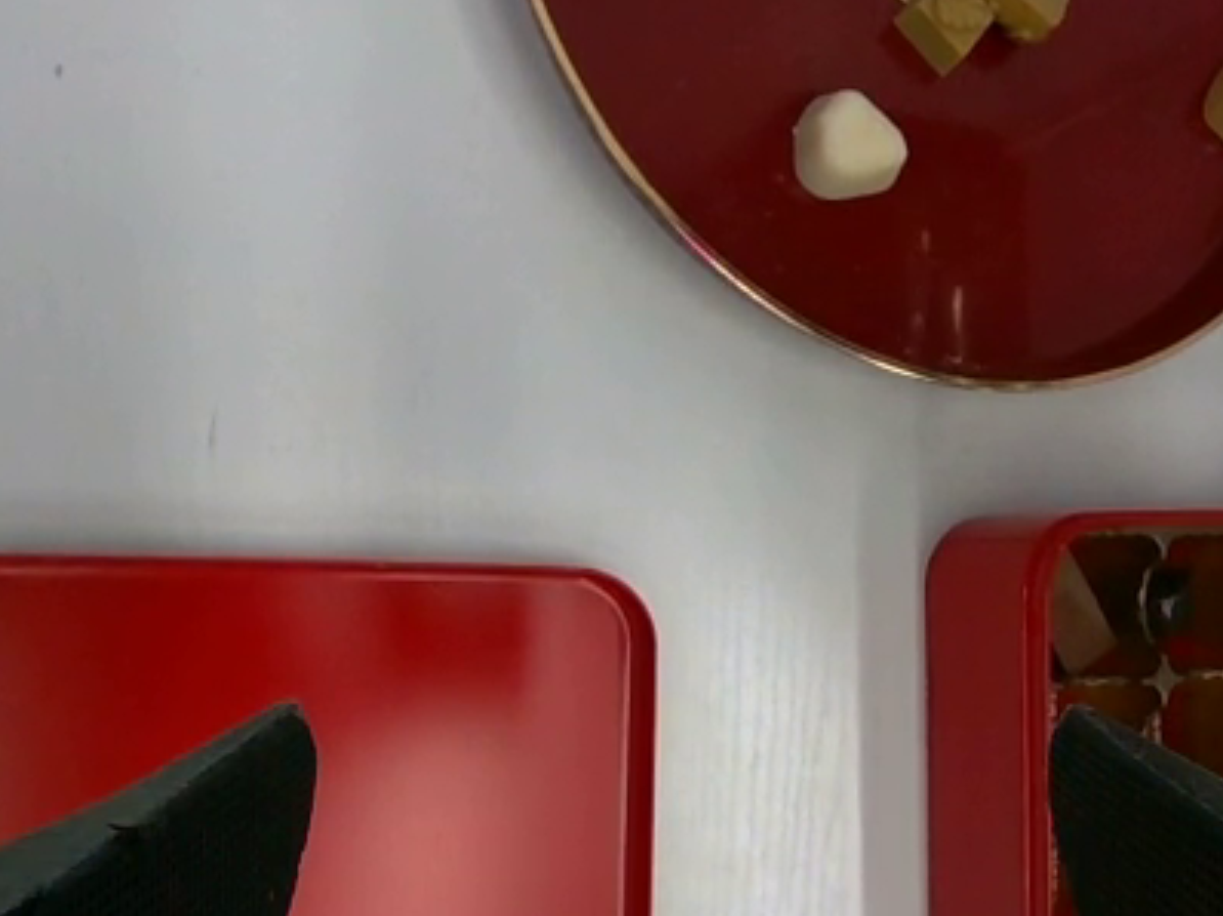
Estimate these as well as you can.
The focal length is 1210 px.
Where would the red box at x=987, y=766 land, top or bottom, once the image is given a quarter-turn counterclockwise?
A) top
B) bottom
-> A
Suppose the red box at x=987, y=766 gets nudged to the left in the picture; would it end up more centred?
A) no
B) yes
-> B
